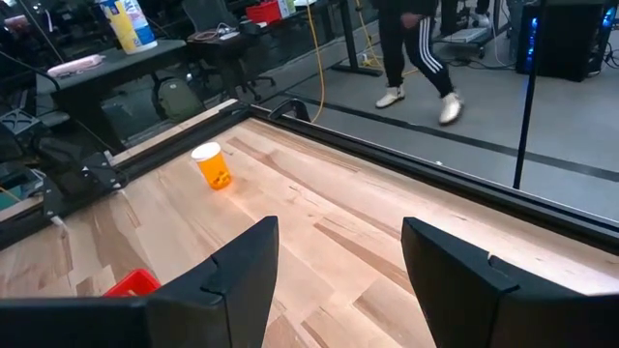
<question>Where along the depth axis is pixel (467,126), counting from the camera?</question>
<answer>83.5 inches from the camera.</answer>
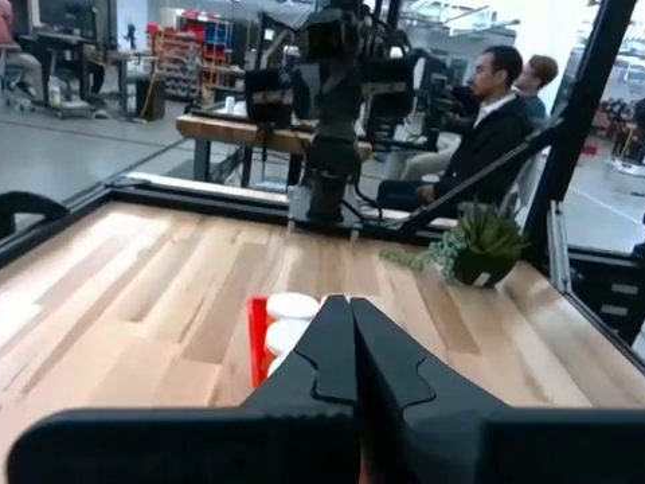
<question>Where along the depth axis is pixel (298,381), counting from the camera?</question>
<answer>2.5 inches from the camera.</answer>
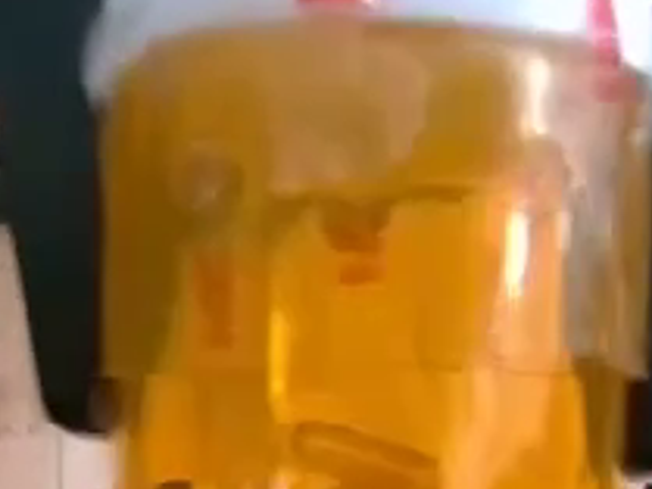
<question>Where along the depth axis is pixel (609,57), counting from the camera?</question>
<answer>2.9 inches from the camera.</answer>
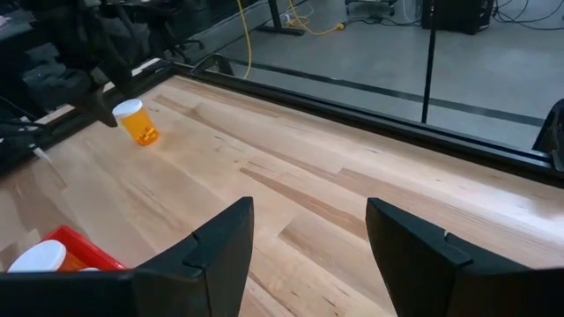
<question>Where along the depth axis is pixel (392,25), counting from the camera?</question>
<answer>111.7 inches from the camera.</answer>
